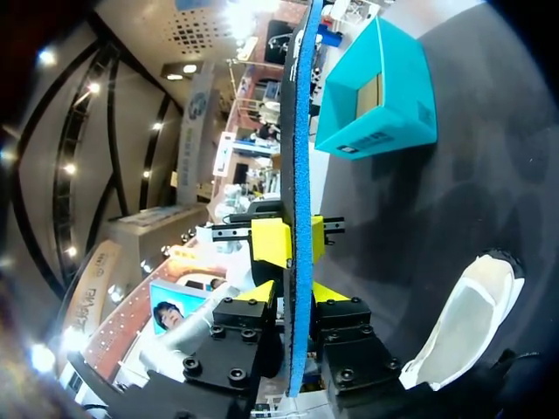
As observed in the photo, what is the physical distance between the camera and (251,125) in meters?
5.719

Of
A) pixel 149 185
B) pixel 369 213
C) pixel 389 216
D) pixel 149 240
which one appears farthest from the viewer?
pixel 149 185

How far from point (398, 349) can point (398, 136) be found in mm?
420

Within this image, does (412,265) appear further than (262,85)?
No

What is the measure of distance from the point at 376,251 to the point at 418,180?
0.638 ft

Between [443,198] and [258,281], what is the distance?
0.315 m

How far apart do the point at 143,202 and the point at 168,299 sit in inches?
219.83

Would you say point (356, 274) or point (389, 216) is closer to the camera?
point (389, 216)

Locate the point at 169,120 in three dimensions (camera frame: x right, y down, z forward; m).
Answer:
(-4.307, -3.337, 4.782)

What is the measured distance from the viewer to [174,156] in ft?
18.622

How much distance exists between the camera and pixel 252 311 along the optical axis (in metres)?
0.074

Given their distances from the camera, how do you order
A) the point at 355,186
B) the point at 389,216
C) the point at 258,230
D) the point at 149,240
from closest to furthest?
the point at 258,230, the point at 389,216, the point at 355,186, the point at 149,240

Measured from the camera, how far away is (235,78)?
4.709 metres

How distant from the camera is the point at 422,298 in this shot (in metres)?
0.237

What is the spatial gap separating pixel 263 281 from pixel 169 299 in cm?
147.3

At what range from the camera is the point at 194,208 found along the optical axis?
241.25 inches

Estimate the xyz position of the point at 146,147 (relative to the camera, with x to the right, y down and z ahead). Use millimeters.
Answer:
(-4645, -2126, 4197)

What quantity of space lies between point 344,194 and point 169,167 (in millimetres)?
7127

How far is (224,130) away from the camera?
566.1 centimetres

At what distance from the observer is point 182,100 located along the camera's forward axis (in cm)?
470.5

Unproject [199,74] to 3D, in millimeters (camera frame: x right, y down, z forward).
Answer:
(-3046, -4611, 4153)

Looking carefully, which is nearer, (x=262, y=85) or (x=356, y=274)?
(x=356, y=274)

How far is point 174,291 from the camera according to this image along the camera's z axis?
45.36 inches
